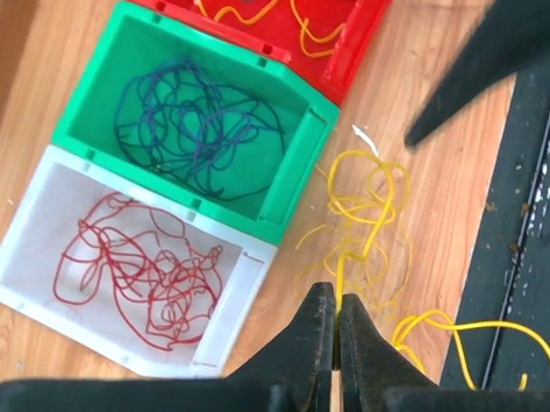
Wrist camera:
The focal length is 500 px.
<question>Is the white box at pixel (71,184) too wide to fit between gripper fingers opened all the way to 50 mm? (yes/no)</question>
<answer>yes</answer>
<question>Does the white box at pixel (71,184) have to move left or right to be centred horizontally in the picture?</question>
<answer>right</answer>
